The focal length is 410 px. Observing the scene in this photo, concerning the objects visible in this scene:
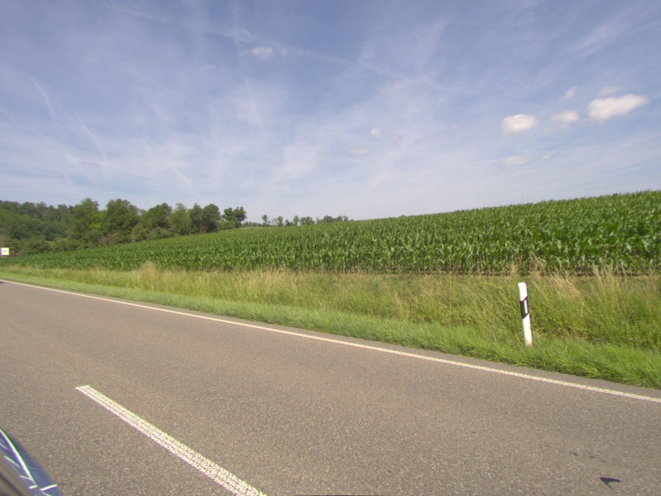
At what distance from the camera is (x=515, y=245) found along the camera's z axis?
37.0 ft

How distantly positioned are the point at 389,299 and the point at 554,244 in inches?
203

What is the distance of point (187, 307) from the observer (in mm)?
11345

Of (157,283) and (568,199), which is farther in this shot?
(568,199)

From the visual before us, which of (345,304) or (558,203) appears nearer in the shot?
(345,304)

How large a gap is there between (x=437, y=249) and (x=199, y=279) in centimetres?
984

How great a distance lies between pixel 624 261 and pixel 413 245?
7.24m

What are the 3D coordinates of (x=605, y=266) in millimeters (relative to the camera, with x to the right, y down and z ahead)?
(6916, 462, 10160)

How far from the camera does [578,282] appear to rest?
8646 millimetres

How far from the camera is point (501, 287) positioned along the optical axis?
8.92 meters

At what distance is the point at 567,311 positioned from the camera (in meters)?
7.03

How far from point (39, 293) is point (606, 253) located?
20.4 metres

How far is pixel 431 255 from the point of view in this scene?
12309mm

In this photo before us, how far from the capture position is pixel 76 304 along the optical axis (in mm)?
13326

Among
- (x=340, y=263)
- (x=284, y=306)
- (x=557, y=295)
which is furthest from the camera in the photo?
(x=340, y=263)

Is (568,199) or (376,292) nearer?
(376,292)

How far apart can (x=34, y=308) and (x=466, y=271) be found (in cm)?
1278

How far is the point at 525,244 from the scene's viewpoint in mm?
11707

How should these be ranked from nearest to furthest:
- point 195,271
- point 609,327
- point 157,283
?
1. point 609,327
2. point 157,283
3. point 195,271

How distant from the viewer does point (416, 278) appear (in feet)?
35.7

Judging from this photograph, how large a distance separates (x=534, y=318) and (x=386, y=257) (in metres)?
6.52

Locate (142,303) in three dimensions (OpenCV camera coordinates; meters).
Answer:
(-5.86, 1.69, 13.07)

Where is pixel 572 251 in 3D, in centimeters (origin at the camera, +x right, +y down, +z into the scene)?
(583, 9, 976)
